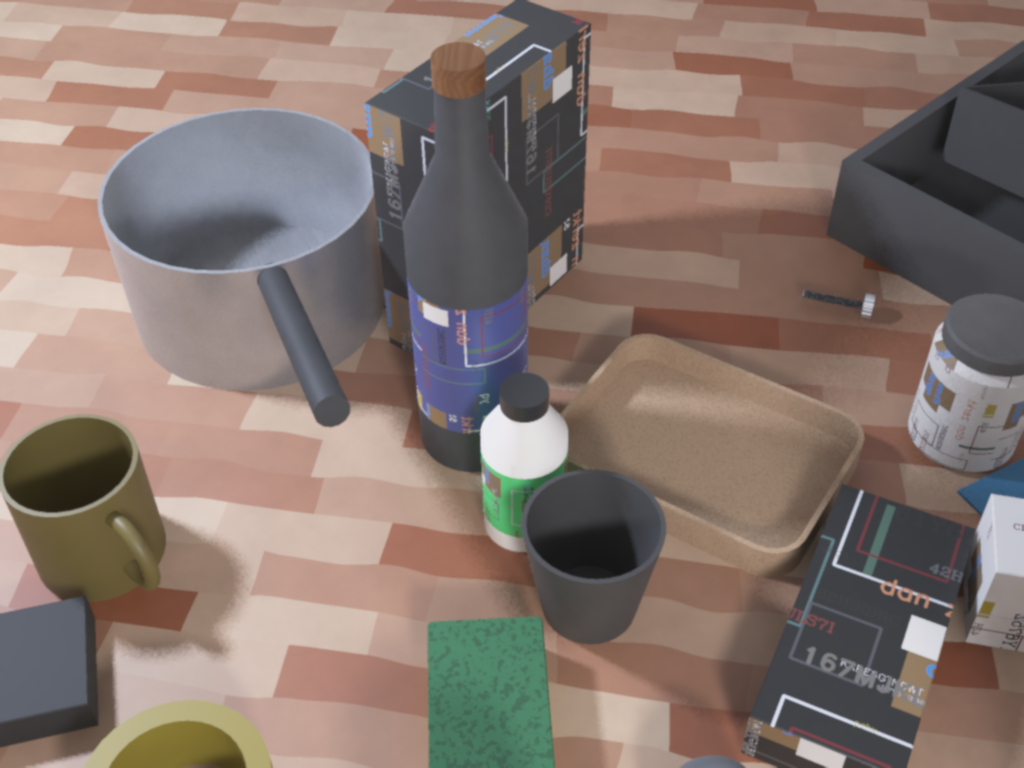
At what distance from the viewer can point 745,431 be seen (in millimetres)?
896

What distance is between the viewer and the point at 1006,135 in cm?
99.1

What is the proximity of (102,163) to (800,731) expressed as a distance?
790 mm

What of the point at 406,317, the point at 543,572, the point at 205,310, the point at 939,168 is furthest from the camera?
the point at 939,168

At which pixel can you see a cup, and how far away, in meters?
(592, 545), 0.802 meters

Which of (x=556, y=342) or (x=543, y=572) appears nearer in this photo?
(x=543, y=572)

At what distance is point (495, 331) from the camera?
78.7 cm

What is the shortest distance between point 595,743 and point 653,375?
0.302 m

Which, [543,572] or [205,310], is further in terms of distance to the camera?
[205,310]

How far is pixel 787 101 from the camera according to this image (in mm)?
1198

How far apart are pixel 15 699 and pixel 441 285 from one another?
0.342 metres

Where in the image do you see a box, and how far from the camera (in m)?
(861, 639), 0.730 m

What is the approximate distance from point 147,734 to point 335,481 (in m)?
0.234

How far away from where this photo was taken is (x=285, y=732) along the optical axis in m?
0.736

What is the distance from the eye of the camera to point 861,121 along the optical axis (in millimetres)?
1173

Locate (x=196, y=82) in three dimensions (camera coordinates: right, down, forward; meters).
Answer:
(-0.306, -0.293, 1.230)

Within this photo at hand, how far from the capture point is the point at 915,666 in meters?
0.717

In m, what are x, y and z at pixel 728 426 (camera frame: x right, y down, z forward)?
(0.154, 0.030, 0.899)

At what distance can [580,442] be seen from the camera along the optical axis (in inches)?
35.03
